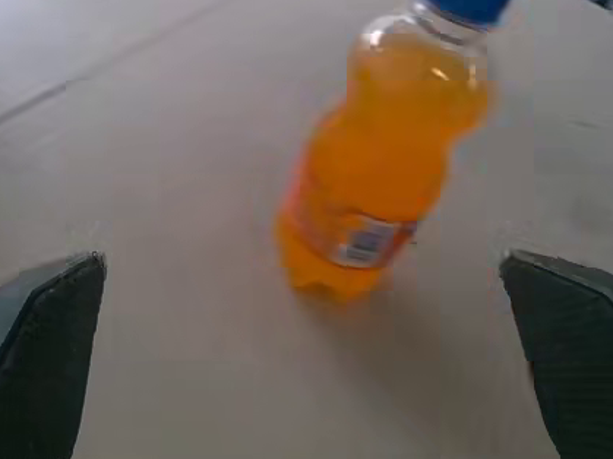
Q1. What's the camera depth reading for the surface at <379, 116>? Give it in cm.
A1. About 20.7 cm.

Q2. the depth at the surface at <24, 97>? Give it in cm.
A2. About 30.5 cm.

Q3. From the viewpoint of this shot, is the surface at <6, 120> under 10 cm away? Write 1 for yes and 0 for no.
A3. 0

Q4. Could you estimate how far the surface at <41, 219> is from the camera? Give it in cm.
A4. About 25.7 cm.

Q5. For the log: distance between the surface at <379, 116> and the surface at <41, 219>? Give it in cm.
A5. About 16.0 cm.

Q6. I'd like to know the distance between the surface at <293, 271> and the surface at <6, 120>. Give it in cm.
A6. About 17.1 cm.

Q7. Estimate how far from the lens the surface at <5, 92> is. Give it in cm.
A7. About 30.4 cm.

